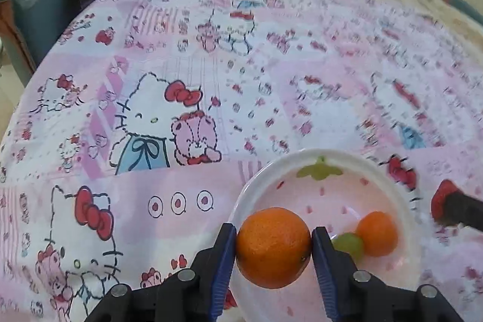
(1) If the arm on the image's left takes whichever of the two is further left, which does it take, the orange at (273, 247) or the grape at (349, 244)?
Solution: the orange
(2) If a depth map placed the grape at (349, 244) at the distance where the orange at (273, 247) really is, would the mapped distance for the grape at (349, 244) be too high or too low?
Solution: too low
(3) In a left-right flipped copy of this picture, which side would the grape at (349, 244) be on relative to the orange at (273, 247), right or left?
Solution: left
